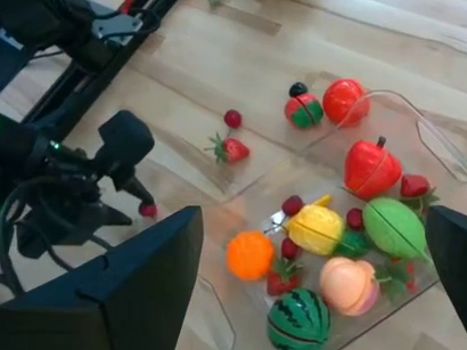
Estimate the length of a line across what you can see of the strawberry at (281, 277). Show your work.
True span ≈ 3.5 cm
Opposite edges: (267, 277), (300, 277)
Span in the image = 300 − 267 = 33 px
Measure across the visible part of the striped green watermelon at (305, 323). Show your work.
True span ≈ 5.6 cm
Opposite edges: (268, 323), (329, 323)
Span in the image = 329 − 268 = 61 px
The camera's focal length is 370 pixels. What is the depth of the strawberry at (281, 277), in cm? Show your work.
Depth = focal length × true span ÷ span in the image = 370 × 3.5 ÷ 33 = 39.2 cm
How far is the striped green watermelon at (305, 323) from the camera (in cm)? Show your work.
Depth = focal length × true span ÷ span in the image = 370 × 5.6 ÷ 61 = 34.0 cm
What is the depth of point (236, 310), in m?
0.41
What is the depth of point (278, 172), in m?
0.46
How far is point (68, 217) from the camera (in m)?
0.34
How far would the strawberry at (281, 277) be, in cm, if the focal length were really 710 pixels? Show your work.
Depth = focal length × true span ÷ span in the image = 710 × 3.5 ÷ 33 = 75.3 cm
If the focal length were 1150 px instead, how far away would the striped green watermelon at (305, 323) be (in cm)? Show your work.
Depth = focal length × true span ÷ span in the image = 1150 × 5.6 ÷ 61 = 105.6 cm
